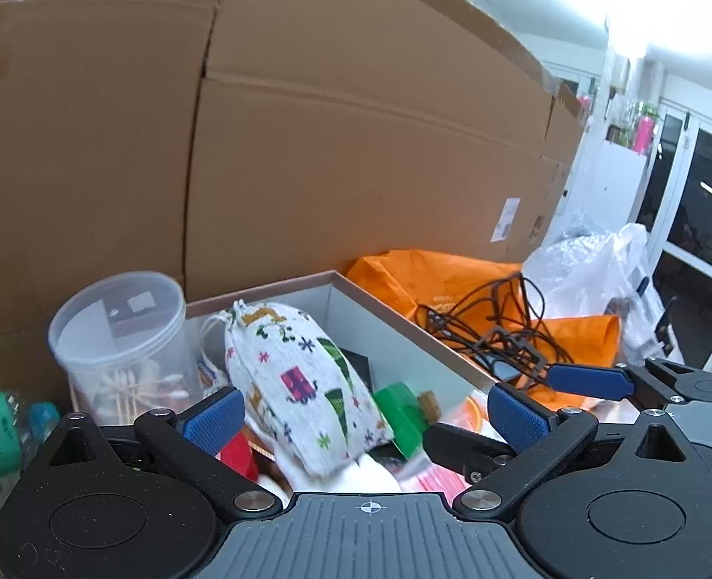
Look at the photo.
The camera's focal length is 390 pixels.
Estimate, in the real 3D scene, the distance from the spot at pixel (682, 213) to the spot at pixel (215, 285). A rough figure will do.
2782 millimeters

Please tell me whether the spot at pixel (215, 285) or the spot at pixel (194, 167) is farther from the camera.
the spot at pixel (215, 285)

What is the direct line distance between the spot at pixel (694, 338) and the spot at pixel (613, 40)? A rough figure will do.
2212 millimeters

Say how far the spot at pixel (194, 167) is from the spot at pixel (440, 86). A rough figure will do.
301 millimeters

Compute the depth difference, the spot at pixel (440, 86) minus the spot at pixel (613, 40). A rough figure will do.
-530 millimeters

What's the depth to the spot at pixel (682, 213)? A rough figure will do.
1845 millimeters

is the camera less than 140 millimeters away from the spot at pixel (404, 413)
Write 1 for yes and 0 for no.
0

